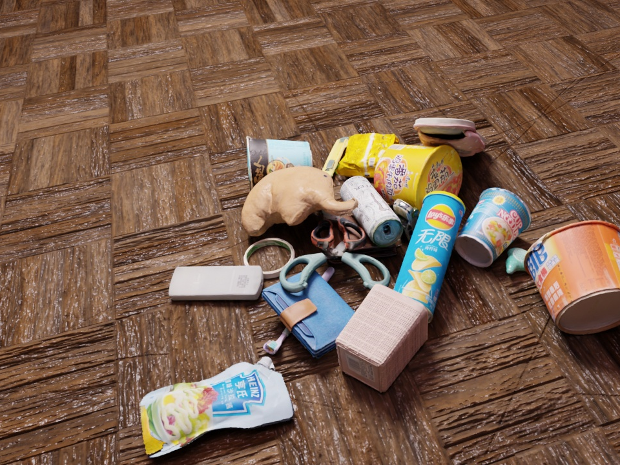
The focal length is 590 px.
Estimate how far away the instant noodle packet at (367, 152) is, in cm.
118.5
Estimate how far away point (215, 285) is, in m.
0.947
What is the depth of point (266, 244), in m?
0.999
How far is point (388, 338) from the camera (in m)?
0.784
